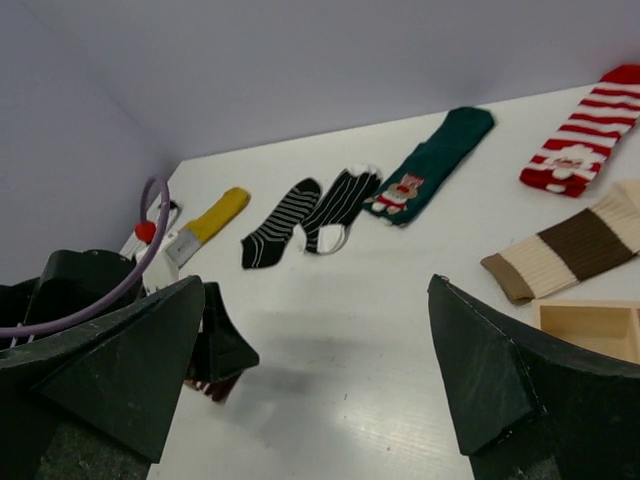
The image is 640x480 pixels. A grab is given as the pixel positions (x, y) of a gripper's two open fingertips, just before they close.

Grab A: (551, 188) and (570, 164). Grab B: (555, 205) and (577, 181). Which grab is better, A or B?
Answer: A

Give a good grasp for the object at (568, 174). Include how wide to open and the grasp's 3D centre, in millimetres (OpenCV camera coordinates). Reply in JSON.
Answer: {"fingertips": [[544, 194], [572, 158]], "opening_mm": 68, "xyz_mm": [297, -80, 501]}

